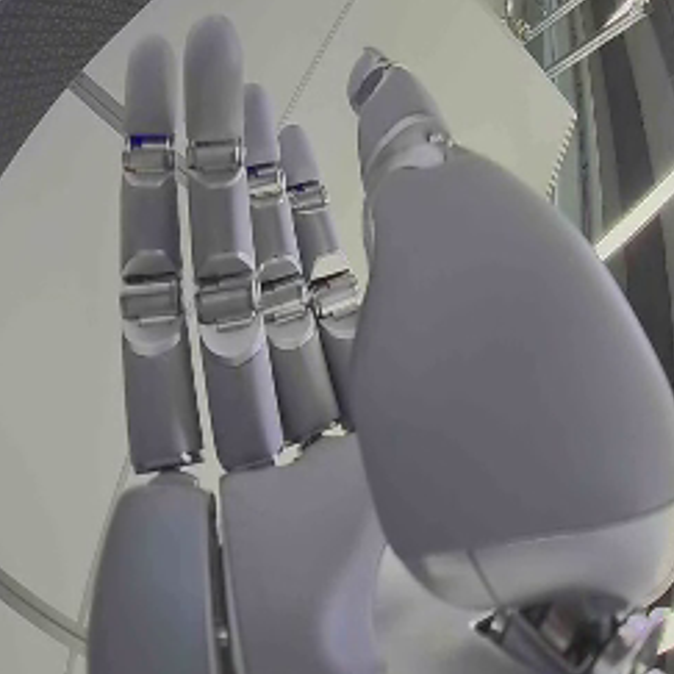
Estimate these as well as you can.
1. How far is the spot at pixel x=287, y=29 from me, looking through this camera? (Unit: mm) A rough figure will do.
1022 millimeters
2. Checking: how far is the spot at pixel x=669, y=298 from the spot at pixel x=312, y=42? (Unit: mm) A rough figure will do.
2561 millimeters
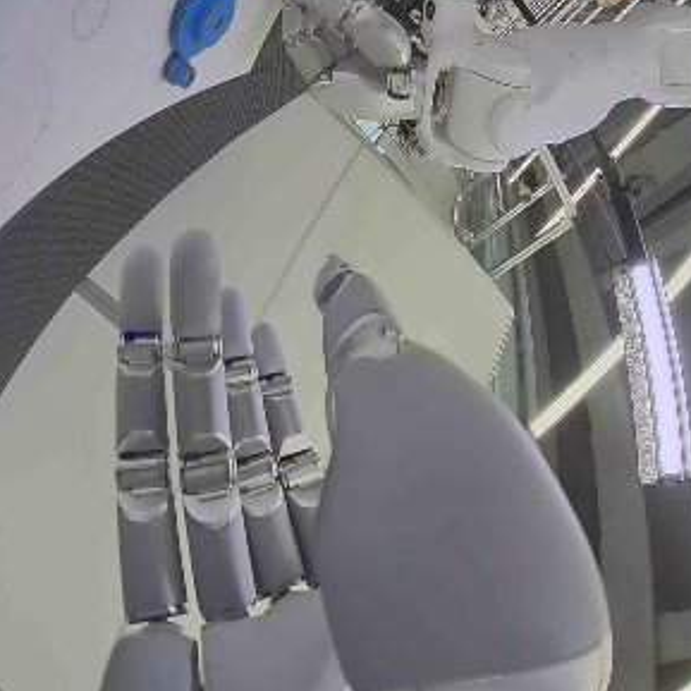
3. How far is the spot at pixel x=429, y=276 from me, looking through this camera? (Unit: mm) A rough figure will do.
1428 millimeters
4. Checking: how far is the spot at pixel x=610, y=512 from the spot at pixel x=228, y=125? (Unit: mm) A rough figure will do.
2839 millimeters
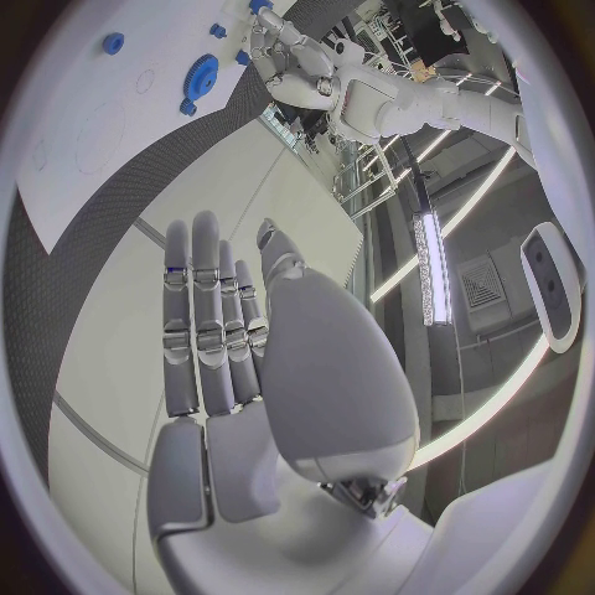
5. How far is the spot at pixel x=262, y=169 from me, looking through this camera? (Unit: mm) A rough figure will do.
1137 millimeters
6. Checking: how far is the spot at pixel x=288, y=222 from the spot at pixel x=262, y=169? (Unit: mm) A rough figure will do.
398 millimeters
